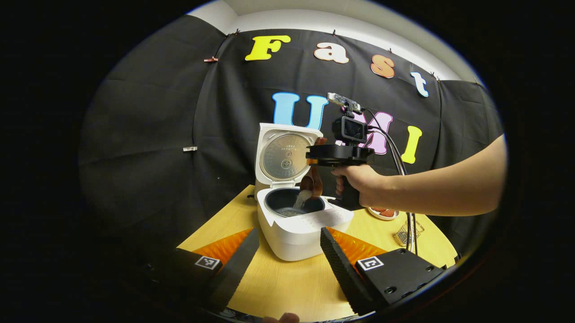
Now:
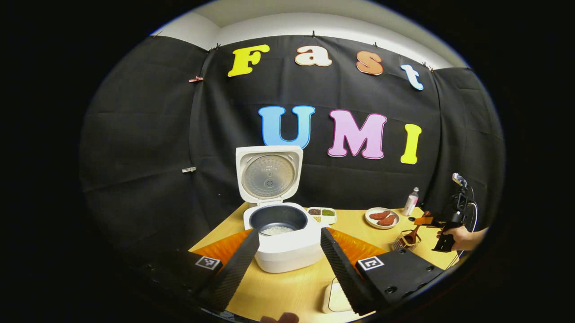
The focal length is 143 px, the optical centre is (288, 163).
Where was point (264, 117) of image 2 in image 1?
[277, 102]
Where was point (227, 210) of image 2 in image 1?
[225, 196]
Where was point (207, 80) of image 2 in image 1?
[222, 62]
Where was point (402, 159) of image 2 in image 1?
[402, 158]
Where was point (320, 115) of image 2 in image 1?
[332, 106]
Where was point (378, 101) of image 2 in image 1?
[386, 101]
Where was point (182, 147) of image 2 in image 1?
[186, 125]
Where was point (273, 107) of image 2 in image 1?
[288, 93]
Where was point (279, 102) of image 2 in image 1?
[294, 90]
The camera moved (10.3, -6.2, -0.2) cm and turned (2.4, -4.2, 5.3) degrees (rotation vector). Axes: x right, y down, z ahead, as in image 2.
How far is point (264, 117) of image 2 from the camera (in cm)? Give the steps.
In image 1: (277, 102)
Lens distortion: too large to triangulate
Depth by eye ≈ 80.6 cm
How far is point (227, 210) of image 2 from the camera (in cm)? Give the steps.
In image 1: (225, 196)
Lens distortion: too large to triangulate
Depth by eye ≈ 96.6 cm
